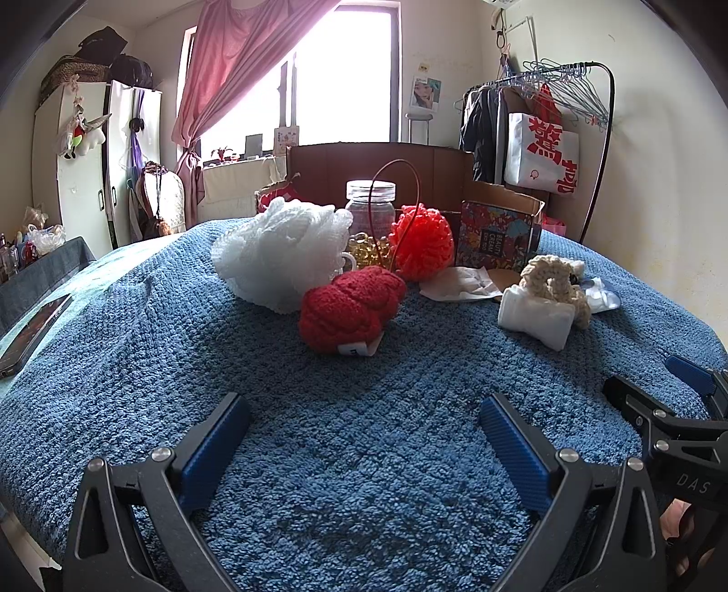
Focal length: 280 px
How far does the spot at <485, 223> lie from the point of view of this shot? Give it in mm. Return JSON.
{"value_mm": 225}

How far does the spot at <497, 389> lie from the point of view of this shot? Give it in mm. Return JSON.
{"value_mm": 117}

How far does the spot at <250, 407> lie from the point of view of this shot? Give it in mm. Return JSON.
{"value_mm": 106}

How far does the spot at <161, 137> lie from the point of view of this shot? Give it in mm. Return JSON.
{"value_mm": 1404}

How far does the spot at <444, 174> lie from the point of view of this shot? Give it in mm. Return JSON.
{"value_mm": 501}

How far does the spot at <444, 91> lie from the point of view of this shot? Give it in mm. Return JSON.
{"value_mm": 1475}

